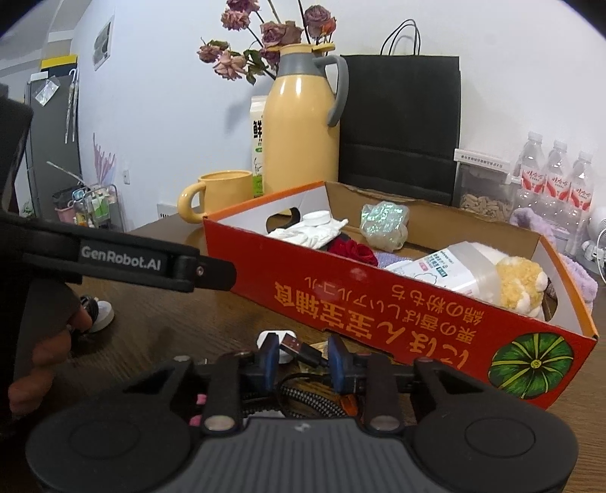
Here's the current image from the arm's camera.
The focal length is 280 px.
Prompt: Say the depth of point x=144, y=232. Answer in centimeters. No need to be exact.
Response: Approx. 44 centimeters.

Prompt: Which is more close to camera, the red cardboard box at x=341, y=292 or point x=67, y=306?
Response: Point x=67, y=306.

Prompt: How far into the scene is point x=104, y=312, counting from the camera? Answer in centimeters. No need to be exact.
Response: Approx. 22 centimeters.

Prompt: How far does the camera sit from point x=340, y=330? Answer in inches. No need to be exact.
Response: Approx. 8 inches.

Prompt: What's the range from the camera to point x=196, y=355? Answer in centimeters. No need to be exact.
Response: Approx. 20 centimeters.

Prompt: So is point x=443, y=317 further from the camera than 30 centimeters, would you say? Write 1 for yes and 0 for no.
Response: 0

